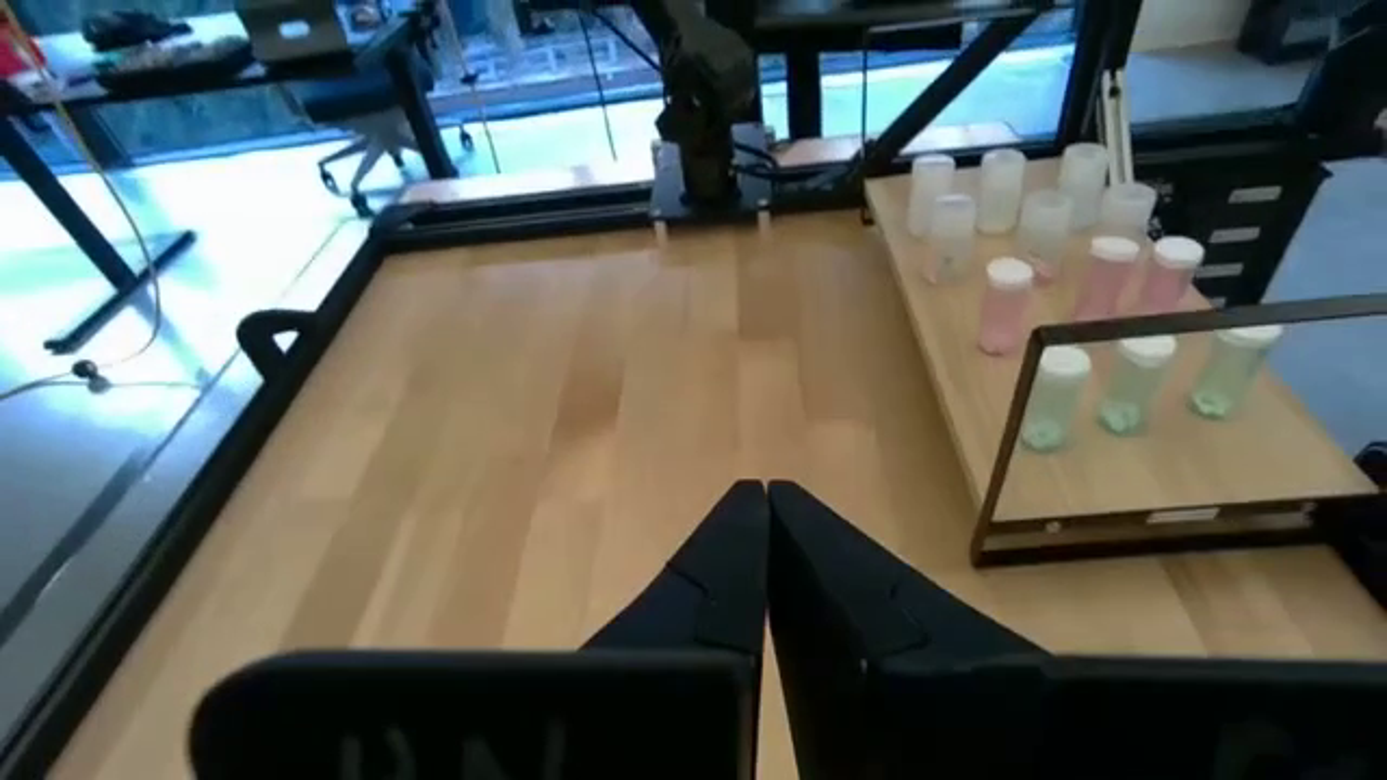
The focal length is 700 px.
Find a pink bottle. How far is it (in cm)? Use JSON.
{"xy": [1008, 271], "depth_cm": 43.6}
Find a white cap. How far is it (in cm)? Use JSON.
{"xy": [1177, 256], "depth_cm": 42.6}
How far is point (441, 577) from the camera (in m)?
0.45
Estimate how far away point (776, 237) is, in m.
0.71
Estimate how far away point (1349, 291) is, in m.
1.81
